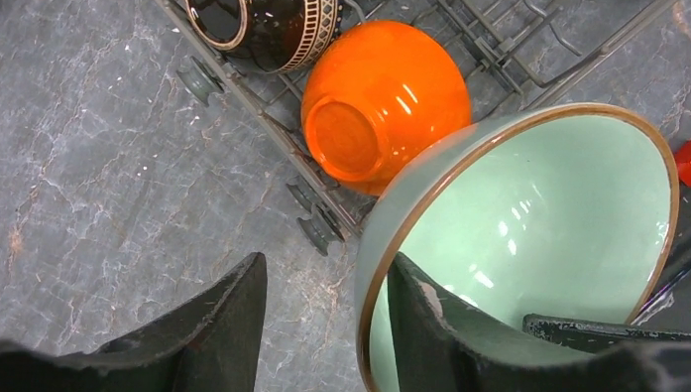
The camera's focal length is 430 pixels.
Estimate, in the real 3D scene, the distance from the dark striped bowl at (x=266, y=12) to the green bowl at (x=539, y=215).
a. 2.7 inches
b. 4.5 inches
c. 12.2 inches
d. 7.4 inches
d
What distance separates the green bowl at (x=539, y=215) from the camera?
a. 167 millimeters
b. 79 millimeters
a
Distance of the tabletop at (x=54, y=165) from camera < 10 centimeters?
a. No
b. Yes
a
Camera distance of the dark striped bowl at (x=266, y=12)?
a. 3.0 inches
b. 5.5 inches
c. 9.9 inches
c
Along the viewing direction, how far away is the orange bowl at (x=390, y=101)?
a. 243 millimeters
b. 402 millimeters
a
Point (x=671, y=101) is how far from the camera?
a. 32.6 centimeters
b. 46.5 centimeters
a
